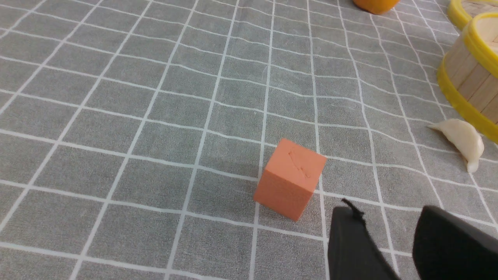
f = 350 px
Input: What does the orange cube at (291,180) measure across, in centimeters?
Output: Close to 3.4 centimeters.
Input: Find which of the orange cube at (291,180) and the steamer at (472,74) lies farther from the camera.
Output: The farther one is the steamer.
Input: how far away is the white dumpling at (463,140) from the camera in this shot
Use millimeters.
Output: That's 341 millimeters.
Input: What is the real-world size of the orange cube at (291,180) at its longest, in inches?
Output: I make the orange cube at (291,180) about 1.9 inches.
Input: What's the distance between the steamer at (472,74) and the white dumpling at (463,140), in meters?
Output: Roughly 0.088 meters in a straight line.
